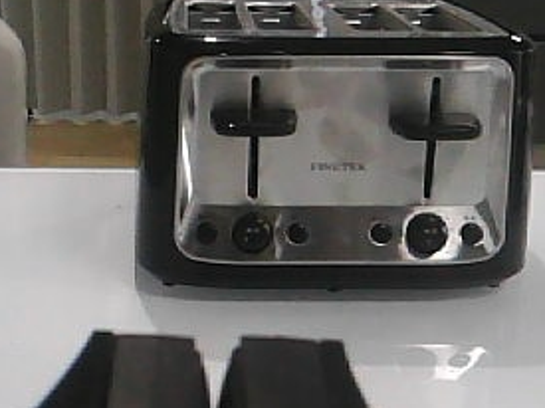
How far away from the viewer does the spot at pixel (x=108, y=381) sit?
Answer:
10.4cm.
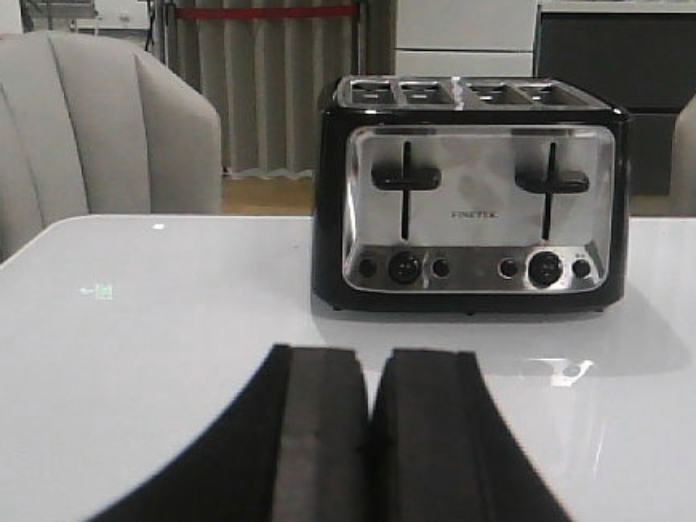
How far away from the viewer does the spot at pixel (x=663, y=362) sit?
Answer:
58.3cm.
